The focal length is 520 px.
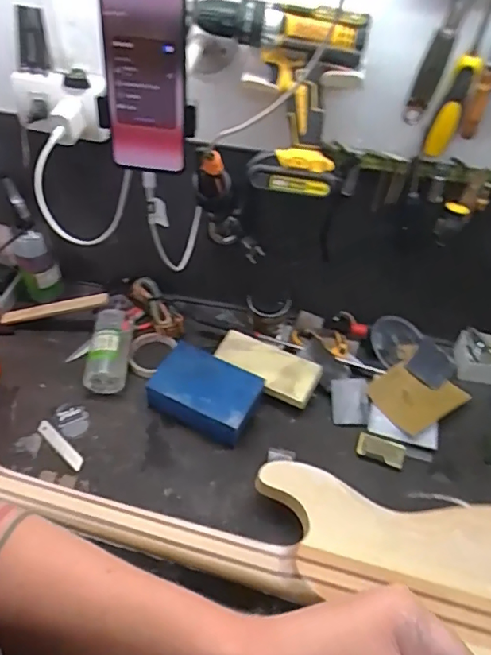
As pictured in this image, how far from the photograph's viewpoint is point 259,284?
3.108 feet

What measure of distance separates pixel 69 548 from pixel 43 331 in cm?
67.0

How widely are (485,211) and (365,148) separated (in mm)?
197

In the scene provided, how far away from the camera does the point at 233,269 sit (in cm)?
91.8

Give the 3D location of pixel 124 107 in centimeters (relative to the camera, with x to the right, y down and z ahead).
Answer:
(-11.3, -20.5, 49.0)

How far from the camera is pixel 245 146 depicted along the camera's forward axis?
0.73 metres

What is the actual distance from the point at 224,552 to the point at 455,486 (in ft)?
1.21

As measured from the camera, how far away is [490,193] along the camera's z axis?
73.4 centimetres

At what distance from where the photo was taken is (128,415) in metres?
0.84

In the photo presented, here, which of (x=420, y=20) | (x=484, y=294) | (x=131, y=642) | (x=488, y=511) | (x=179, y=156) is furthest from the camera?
(x=484, y=294)

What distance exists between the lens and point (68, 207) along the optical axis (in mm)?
769

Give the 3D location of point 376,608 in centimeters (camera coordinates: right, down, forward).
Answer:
(7.5, 16.0, 29.9)

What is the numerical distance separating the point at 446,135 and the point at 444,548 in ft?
1.73

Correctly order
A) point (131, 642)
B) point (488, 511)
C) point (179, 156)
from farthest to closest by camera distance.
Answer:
point (488, 511) > point (179, 156) > point (131, 642)

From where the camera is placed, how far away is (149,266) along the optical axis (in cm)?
93.1

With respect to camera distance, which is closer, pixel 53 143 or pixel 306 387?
pixel 53 143

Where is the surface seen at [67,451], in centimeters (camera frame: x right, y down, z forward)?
(-27.1, 18.8, 79.9)

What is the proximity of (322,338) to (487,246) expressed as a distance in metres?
0.30

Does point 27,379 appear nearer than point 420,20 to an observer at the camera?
No

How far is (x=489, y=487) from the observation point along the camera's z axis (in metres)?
0.80

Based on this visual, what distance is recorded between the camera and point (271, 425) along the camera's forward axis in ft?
2.78

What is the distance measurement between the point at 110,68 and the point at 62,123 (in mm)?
242

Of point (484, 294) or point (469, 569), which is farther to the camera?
point (484, 294)
